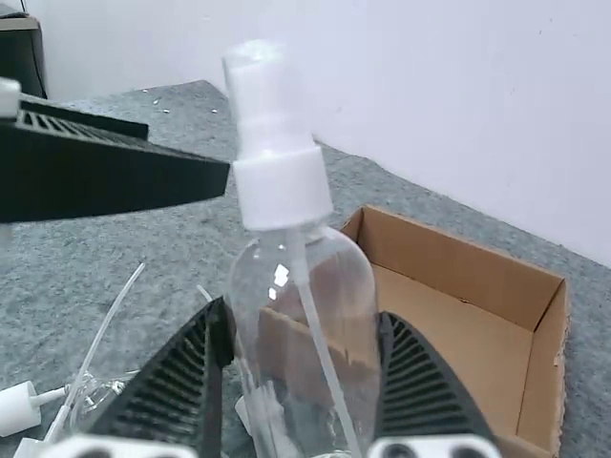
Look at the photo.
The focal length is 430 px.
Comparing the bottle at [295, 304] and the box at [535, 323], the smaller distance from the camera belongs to the bottle.
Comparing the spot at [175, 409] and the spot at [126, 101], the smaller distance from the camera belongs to the spot at [175, 409].
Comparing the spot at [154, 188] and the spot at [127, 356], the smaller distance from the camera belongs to the spot at [154, 188].
